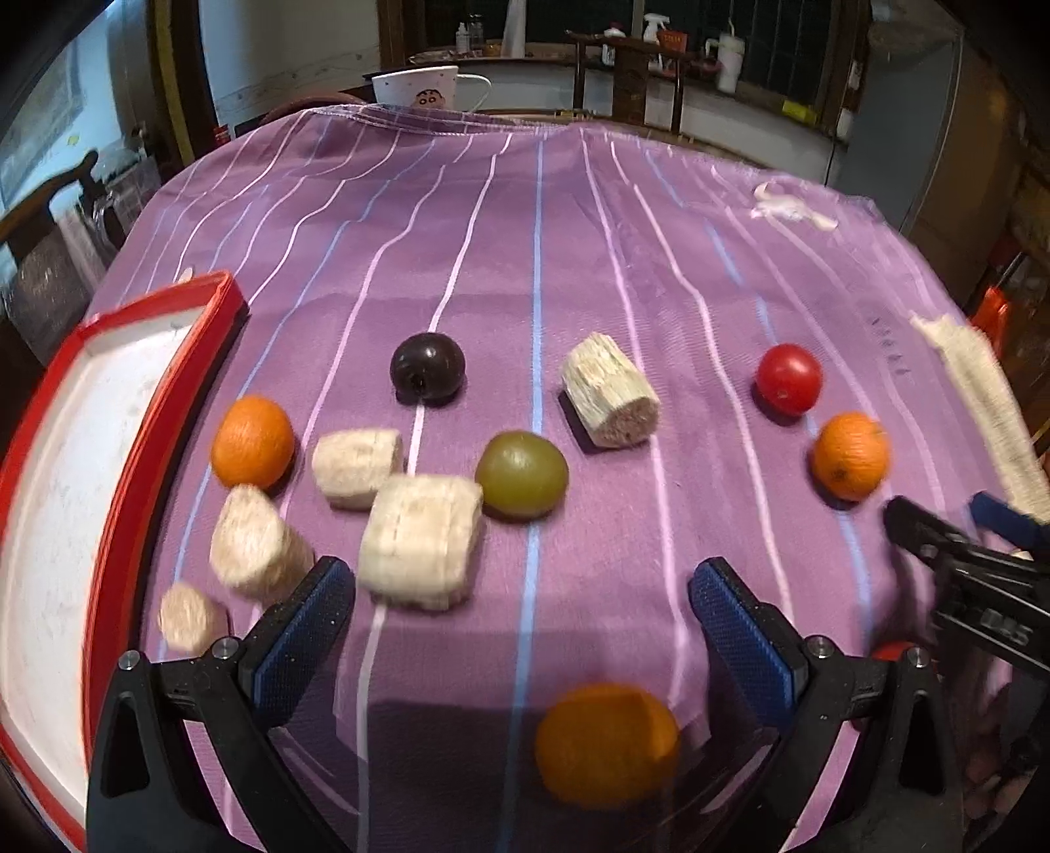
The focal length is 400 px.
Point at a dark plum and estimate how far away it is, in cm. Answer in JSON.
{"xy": [427, 366], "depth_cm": 13.4}
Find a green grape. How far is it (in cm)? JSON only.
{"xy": [522, 474], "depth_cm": 11.0}
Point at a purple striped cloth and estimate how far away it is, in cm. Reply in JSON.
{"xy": [525, 217], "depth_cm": 23.5}
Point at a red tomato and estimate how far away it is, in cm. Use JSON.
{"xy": [789, 379], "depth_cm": 13.4}
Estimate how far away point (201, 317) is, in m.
0.138
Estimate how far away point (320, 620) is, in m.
0.083
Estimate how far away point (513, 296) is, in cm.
18.3
